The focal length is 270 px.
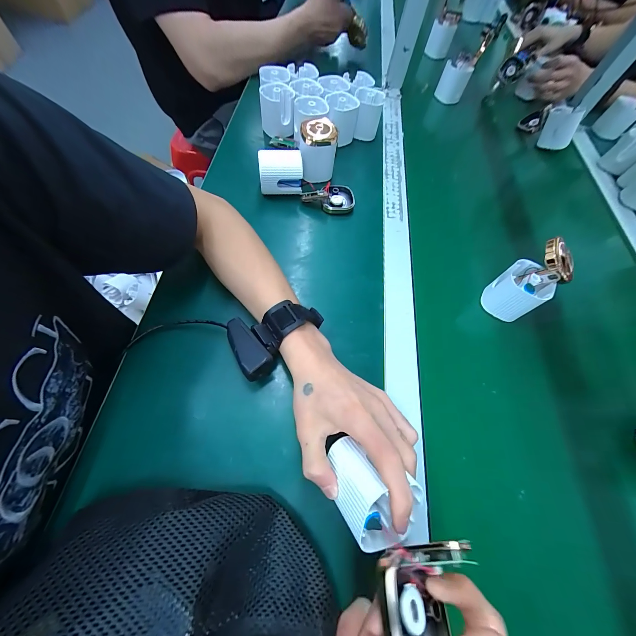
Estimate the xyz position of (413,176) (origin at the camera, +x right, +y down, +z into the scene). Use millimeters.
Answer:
(306, -450, 872)

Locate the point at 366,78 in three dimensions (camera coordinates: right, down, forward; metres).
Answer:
(0.091, -0.447, 0.511)

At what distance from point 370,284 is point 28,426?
1.154 feet

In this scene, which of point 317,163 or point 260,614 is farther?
point 317,163

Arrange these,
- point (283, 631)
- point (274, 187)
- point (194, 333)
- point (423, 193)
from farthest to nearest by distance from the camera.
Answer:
point (423, 193) → point (274, 187) → point (194, 333) → point (283, 631)

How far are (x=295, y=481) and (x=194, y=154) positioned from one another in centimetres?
97.7

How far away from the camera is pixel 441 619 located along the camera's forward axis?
16.5 cm

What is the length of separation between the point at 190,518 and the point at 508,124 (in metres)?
1.09

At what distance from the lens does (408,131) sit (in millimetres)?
723

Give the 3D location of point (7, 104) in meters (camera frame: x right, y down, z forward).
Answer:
(-0.186, -0.128, 0.164)

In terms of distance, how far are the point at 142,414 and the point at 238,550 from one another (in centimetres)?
16.6

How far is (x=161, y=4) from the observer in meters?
0.53

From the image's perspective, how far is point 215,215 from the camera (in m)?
0.32

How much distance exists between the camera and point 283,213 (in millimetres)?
436

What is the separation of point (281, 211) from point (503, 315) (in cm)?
36.0

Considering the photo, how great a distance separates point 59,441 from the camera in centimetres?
23.1

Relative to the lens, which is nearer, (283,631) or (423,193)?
(283,631)

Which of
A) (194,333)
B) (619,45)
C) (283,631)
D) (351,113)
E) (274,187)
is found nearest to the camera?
(283,631)

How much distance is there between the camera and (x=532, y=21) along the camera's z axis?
88.5 cm

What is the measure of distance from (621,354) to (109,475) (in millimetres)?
999

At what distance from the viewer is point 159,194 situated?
264 millimetres

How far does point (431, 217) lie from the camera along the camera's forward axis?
1.00 meters

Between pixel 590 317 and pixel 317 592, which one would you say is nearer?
pixel 317 592
